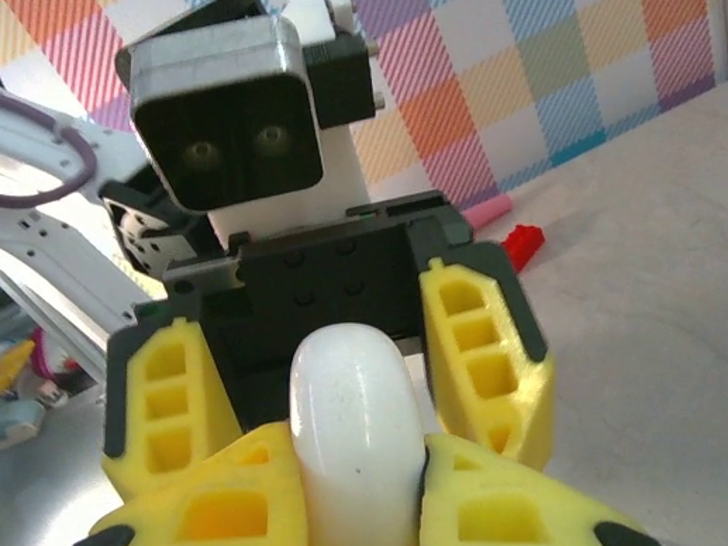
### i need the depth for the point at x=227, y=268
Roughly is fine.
18 centimetres from the camera.

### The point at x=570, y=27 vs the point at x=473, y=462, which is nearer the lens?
The point at x=473, y=462 is the nearer one.

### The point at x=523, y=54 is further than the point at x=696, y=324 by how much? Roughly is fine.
Around 26 centimetres, I think.

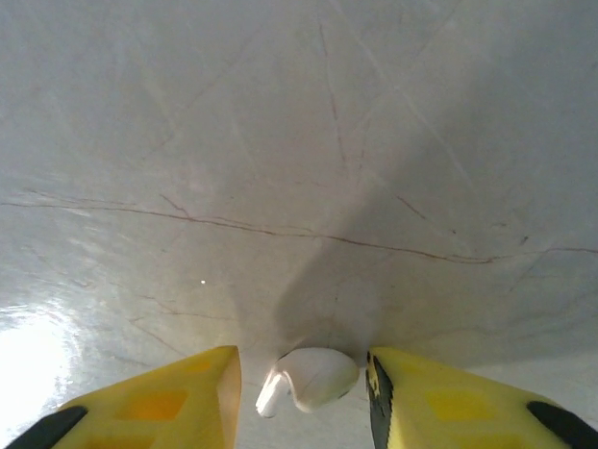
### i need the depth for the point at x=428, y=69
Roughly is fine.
6 centimetres from the camera.

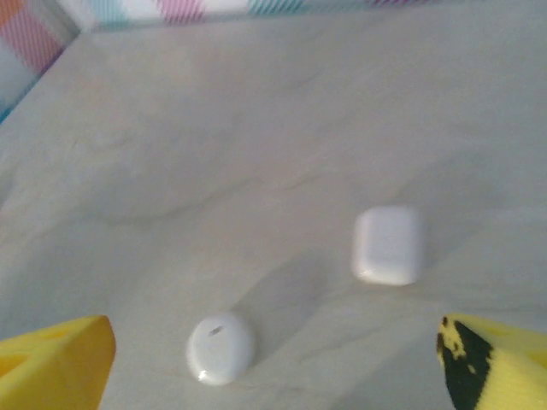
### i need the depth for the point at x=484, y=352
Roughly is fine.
7 centimetres from the camera.

